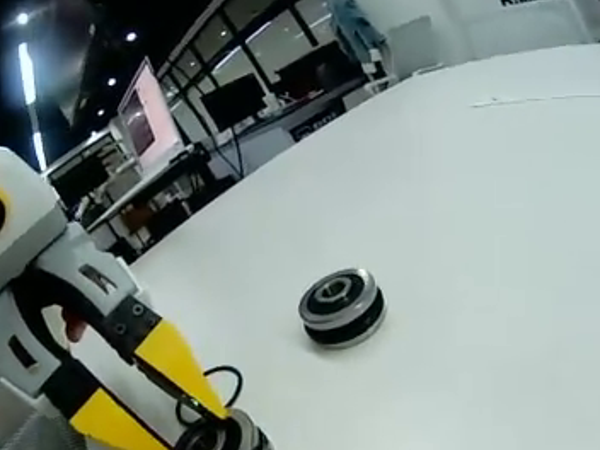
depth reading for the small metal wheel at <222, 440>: 12.0 centimetres.
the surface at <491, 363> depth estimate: 12.0 centimetres.
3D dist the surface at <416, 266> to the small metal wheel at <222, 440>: 14.3 centimetres.
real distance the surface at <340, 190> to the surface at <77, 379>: 32.5 centimetres.
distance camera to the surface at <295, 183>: 52.0 centimetres.
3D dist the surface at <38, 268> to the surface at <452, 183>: 29.7 centimetres.
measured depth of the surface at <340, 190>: 39.6 centimetres.
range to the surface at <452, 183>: 28.2 centimetres.
